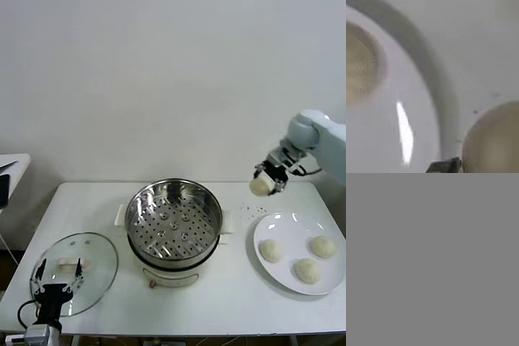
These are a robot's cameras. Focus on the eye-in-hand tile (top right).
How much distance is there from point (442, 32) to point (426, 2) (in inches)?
1.51

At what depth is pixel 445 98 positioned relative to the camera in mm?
447

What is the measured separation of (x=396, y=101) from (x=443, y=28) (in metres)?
0.10

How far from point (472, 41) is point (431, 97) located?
85mm

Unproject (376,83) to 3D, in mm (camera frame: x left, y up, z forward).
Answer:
(62, 4, 433)

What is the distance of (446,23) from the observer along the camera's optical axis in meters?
0.43

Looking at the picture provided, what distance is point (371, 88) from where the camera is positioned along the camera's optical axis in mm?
433

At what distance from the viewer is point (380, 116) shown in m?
0.44

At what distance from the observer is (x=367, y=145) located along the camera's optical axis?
448 mm

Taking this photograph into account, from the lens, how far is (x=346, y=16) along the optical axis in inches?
16.20

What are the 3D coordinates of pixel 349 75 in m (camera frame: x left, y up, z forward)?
(0.091, 0.013, 0.430)

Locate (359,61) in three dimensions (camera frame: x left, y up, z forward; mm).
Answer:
(80, 29, 428)

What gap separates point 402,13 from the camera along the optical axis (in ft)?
1.40

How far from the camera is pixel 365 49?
42.6 cm

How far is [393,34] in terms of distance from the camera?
43.1cm

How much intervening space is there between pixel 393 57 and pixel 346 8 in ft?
0.24
